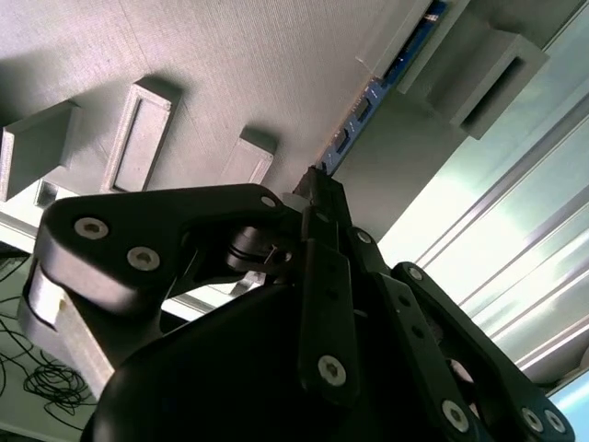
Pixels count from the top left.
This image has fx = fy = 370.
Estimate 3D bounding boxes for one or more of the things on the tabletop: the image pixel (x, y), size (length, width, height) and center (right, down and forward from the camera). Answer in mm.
1. gray rectangular block: [499, 70], [34, 16, 23], [72, -53, 138] mm

